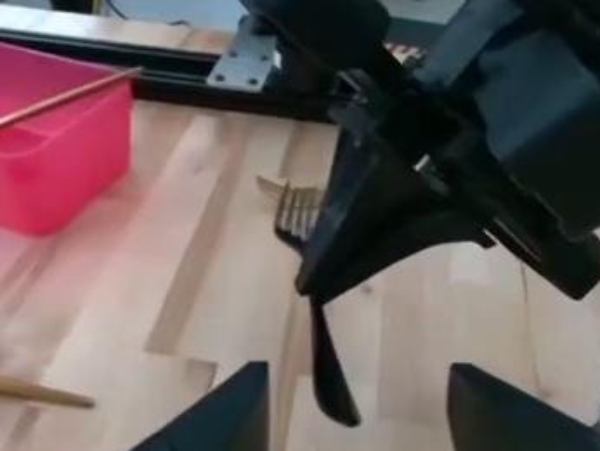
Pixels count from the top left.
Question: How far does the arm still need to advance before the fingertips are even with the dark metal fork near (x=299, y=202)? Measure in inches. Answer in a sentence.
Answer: In the gripper's forward direction, the gap from the tips to the dark metal fork near (x=299, y=202) measures 12.5 inches.

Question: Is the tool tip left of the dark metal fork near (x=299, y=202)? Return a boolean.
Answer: False

